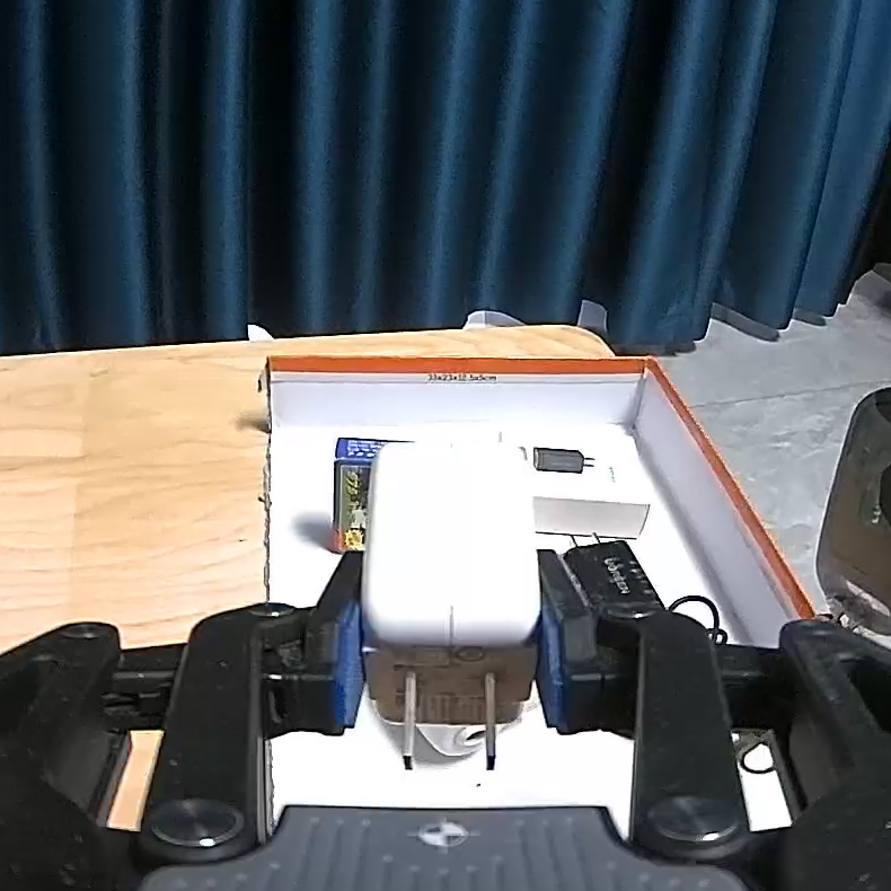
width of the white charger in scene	3 cm
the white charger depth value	13 cm
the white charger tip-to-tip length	5 cm
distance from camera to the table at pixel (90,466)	43 cm
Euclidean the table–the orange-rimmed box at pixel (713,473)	34 cm
